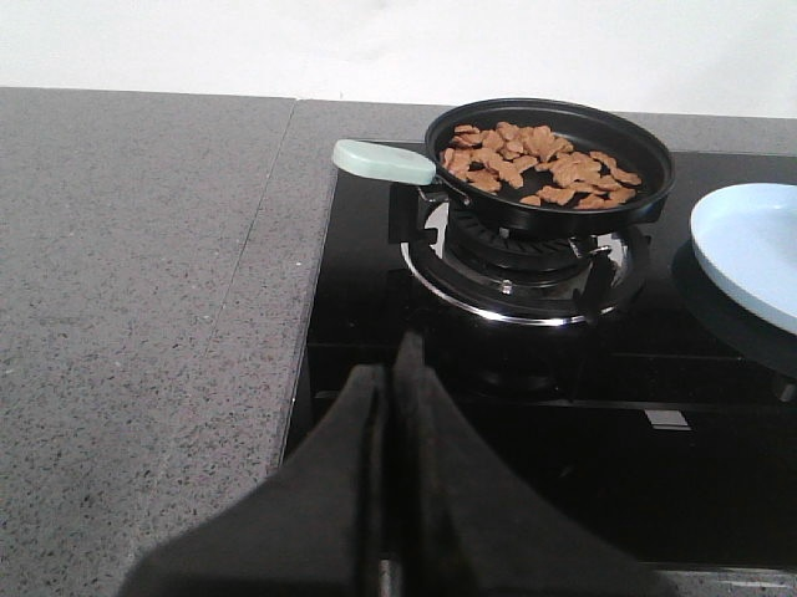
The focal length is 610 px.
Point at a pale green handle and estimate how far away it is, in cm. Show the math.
Pixel: (380, 158)
Opposite edges: (333, 154), (435, 172)
Size in the image = sqrt((435 - 333)**2 + (172 - 154)**2) = 104 px
Real size ~ 6.0 cm
Depth = focal length * real size / size in the image = 610 * 6.0 / 104 = 35.2 cm
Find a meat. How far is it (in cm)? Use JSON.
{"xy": [536, 158], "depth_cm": 44.4}
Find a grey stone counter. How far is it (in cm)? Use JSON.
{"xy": [126, 273], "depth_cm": 43.5}
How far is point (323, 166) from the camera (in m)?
0.566
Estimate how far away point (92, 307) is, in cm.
40.5
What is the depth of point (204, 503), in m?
0.299
